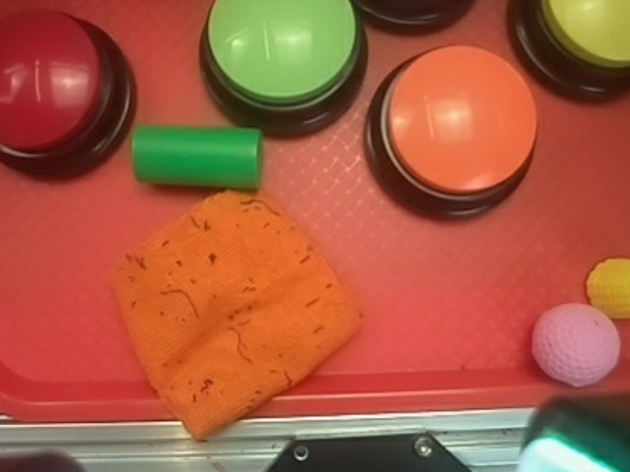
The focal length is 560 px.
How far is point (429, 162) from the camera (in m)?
0.27
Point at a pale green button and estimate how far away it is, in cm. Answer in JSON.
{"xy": [284, 37], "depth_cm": 26.0}
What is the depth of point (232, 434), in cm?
28.2
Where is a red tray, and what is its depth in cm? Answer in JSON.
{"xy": [479, 298], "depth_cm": 29.2}
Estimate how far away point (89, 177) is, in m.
0.29
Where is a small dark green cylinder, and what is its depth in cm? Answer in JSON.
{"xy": [199, 157], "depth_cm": 26.2}
